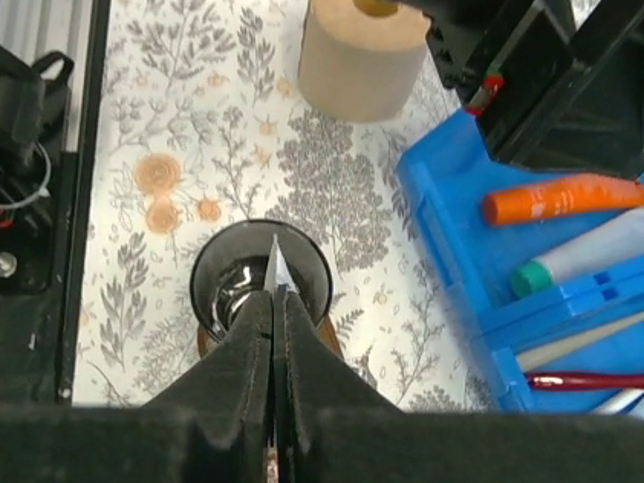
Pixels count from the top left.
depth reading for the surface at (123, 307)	46.9cm
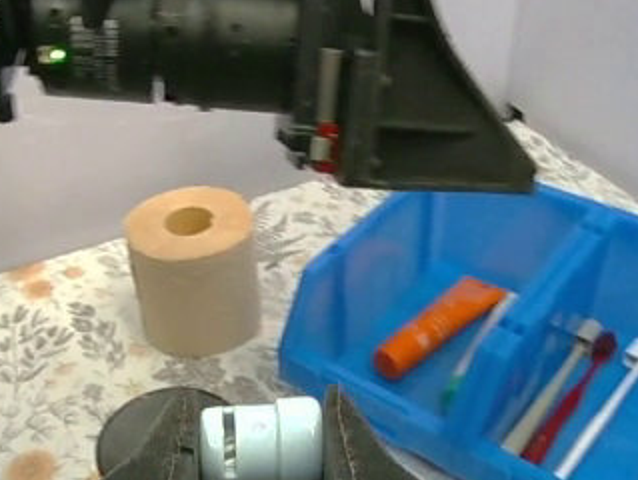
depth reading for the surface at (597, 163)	90.8cm
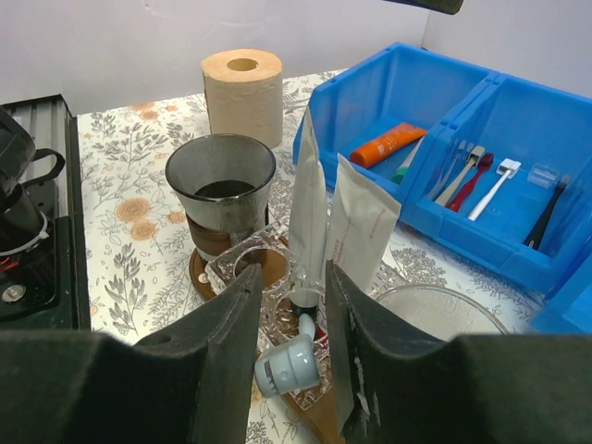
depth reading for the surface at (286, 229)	26.9cm
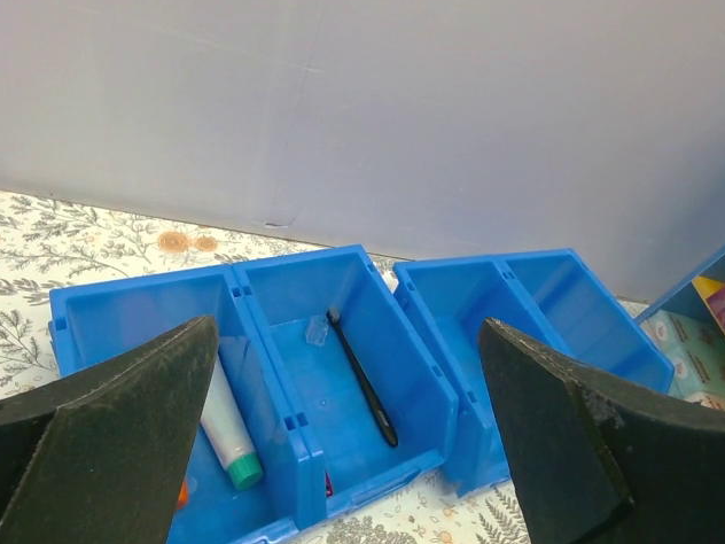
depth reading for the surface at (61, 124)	51.4cm
